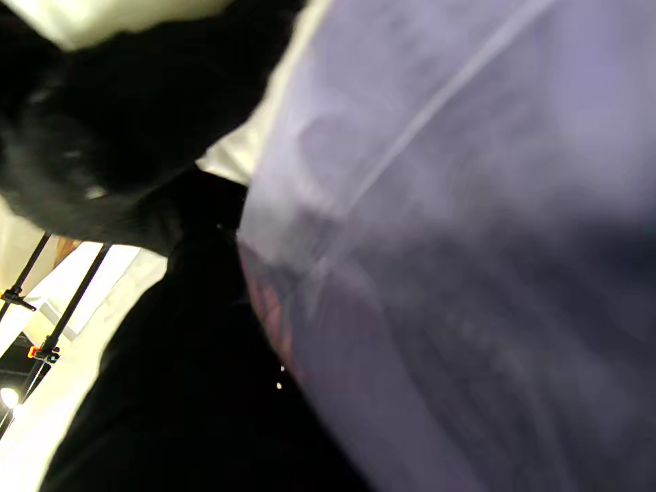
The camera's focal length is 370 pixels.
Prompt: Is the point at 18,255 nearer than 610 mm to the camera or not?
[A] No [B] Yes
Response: [A] No

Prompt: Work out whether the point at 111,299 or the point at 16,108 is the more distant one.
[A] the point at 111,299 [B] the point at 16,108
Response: [A] the point at 111,299

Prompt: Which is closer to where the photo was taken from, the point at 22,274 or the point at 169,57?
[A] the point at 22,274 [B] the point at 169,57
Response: [B] the point at 169,57

